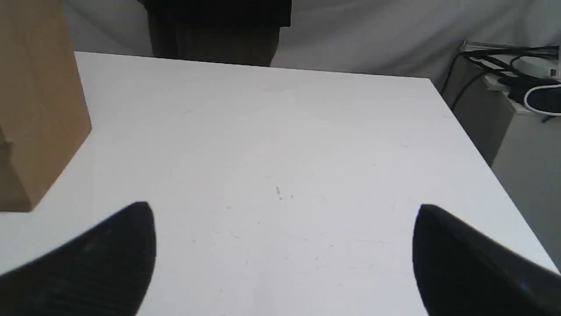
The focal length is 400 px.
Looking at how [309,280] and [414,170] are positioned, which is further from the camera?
[414,170]

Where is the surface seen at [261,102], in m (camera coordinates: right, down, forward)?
(-0.034, -0.048, 0.585)

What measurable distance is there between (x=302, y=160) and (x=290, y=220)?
10.1cm

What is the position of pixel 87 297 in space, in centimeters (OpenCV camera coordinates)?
(-4.1, 3.3, 8.3)

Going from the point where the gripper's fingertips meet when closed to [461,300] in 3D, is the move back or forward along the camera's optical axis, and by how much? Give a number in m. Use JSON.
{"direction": "back", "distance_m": 0.028}

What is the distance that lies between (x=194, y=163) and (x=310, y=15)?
3.190 ft

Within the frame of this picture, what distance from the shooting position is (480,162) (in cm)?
50.3

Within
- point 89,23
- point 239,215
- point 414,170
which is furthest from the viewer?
point 89,23

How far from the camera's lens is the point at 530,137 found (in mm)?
1061

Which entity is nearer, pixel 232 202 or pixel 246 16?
pixel 232 202

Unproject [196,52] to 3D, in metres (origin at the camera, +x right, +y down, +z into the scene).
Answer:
(-0.194, -0.181, 0.883)

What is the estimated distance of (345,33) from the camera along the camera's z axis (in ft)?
4.39

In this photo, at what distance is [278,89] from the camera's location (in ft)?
2.05

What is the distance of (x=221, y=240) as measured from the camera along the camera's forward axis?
0.35 meters

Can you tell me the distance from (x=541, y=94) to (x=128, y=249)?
1.21m

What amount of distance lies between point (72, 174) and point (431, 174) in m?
0.39

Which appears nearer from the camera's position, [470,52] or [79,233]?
[79,233]

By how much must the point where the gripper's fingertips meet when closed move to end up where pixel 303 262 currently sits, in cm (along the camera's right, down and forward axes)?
(1.6, 8.0, 22.3)

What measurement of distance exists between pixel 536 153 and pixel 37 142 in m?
1.15

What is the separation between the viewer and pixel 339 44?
4.467 feet

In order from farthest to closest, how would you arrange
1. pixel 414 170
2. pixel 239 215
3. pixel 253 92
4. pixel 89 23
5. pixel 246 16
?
pixel 89 23 > pixel 246 16 > pixel 253 92 > pixel 414 170 > pixel 239 215

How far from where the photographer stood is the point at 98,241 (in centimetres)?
9.0

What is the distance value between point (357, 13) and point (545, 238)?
0.90 metres

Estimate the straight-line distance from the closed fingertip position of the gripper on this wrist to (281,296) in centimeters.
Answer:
21.5

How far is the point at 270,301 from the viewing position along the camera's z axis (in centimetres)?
30.8

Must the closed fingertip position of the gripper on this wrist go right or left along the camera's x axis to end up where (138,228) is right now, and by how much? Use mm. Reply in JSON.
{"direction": "left", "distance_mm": 39}

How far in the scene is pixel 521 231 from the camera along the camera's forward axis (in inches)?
15.84
